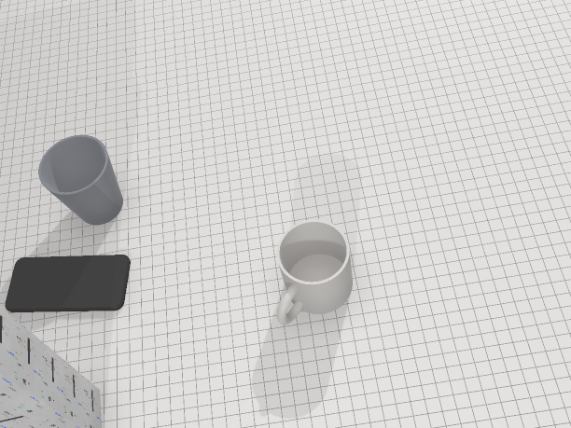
how much behind the phone @ (68,283) is the point at (253,51)
Approximately 167 millimeters
how much behind the mug @ (313,262) is the point at (190,6)
Approximately 252 millimeters
I need the actual distance from the mug @ (313,262) to the point at (485,47), not the on-screen one.
Approximately 395 millimeters
Work out how far the cup @ (76,172) is from the camera's viewpoint.
Approximately 883 millimeters
From the camera's viewpoint, is the point at (485,47) closer in than the point at (466,227)?
No
What's the camera's distance to the point at (405,117)?
Approximately 914 millimeters
